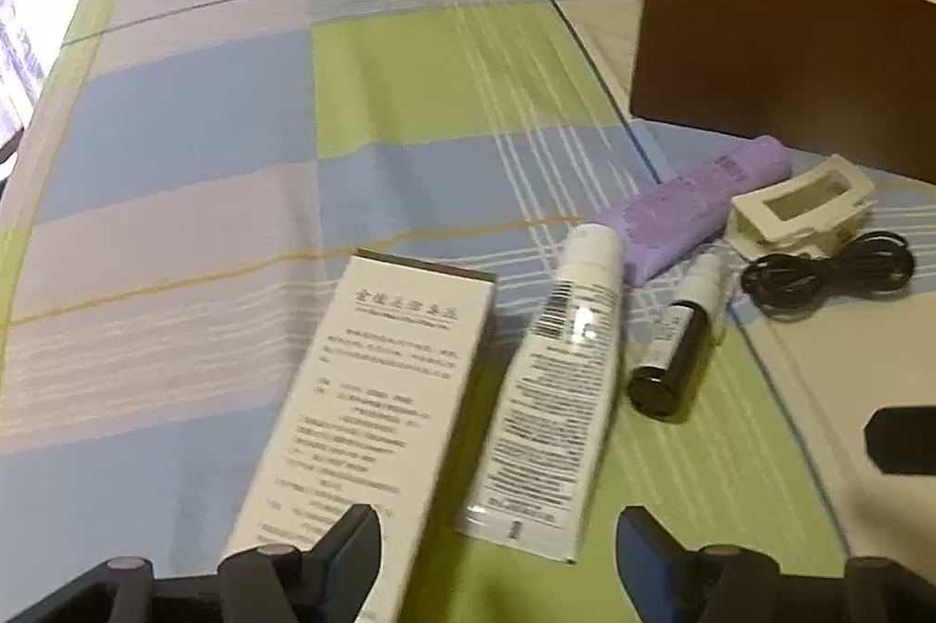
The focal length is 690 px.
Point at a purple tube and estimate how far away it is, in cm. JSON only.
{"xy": [691, 200], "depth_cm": 31.4}
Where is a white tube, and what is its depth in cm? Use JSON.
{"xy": [560, 395], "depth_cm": 26.6}
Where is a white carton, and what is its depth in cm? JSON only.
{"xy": [370, 413], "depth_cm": 23.0}
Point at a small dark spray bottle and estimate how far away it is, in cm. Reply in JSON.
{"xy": [679, 343], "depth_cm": 26.6}
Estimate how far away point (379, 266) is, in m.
0.266
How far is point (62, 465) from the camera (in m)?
0.251
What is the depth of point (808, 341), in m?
0.293
